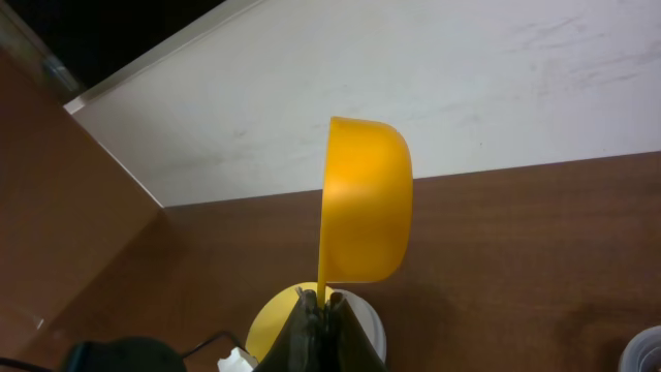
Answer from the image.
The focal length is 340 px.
**Question:** Gripper needs to go left or right to reach the scoop at (x=368, y=202)?
**Answer:** Right.

**Question:** How far to go forward till I'm level with the scoop at (x=368, y=202)? Round it.
**Answer:** 1 centimetre.

